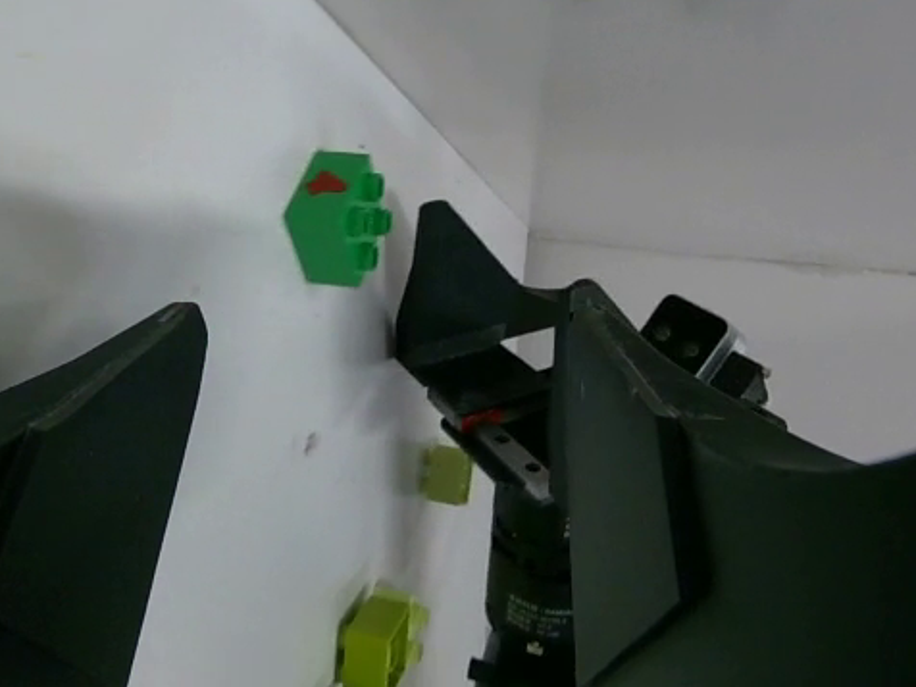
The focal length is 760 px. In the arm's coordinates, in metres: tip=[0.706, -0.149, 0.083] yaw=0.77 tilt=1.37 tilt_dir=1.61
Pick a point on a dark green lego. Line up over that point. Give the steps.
Dark green lego: at (335, 214)
Going straight down, the gripper lands at: (133, 310)
Error right in the picture: about 0.075 m
Error up in the picture: about 0.019 m
Picture right, in the arm's axes = (cos(yaw), sin(yaw)) = (cos(0.77), sin(0.77)) = (0.718, 0.696)
Picture up, in the arm's axes = (-sin(yaw), cos(yaw)) = (-0.696, 0.718)
Move = error right * picture right + error up * picture up = 0.075 * (0.718, 0.696) + 0.019 * (-0.696, 0.718) = (0.041, 0.066) m
New position = tip + move = (0.706, -0.149) + (0.041, 0.066) = (0.747, -0.083) m
Length of the move = sqrt(0.041^2 + 0.066^2) = 0.078 m
Lined up before the move (within 0.02 m)? 0.078 >= 0.02, so no
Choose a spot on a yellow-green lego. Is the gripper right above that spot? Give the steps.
Yellow-green lego: at (378, 645)
Going straight down, the gripper lands at: (133, 310)
Error right in the picture: about 0.145 m
Error up in the picture: about -0.162 m
Picture right, in the arm's axes = (cos(yaw), sin(yaw)) = (cos(0.77), sin(0.77)) = (0.718, 0.696)
Picture up, in the arm's axes = (-sin(yaw), cos(yaw)) = (-0.696, 0.718)
Move = error right * picture right + error up * picture up = 0.145 * (0.718, 0.696) + (-0.162) * (-0.696, 0.718) = (0.217, -0.015) m
New position = tip + move = (0.706, -0.149) + (0.217, -0.015) = (0.923, -0.164) m
Length of the move = sqrt(0.217^2 + (-0.015)^2) = 0.218 m
Lined up (within 0.02 m)? 0.218 >= 0.02, so no
